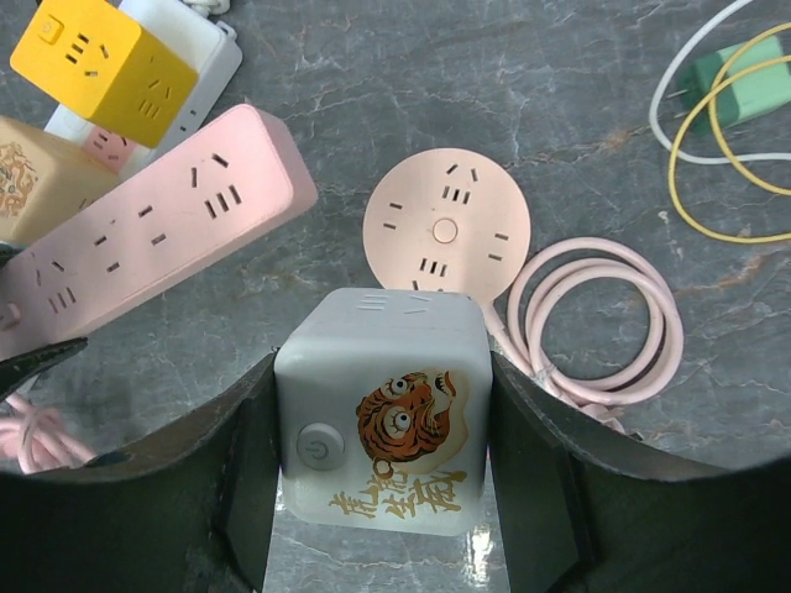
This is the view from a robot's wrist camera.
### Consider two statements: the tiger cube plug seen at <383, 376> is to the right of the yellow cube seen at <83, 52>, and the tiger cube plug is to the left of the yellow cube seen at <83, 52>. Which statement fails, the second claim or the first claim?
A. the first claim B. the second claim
B.

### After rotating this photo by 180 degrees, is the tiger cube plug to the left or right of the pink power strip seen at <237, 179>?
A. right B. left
B.

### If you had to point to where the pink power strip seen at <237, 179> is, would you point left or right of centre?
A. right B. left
B.

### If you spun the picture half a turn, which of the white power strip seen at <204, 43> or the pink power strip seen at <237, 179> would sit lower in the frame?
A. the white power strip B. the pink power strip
A.

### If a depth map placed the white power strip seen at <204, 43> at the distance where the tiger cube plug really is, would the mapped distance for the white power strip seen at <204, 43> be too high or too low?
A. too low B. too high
A.

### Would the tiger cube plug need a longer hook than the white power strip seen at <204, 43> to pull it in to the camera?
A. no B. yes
A.

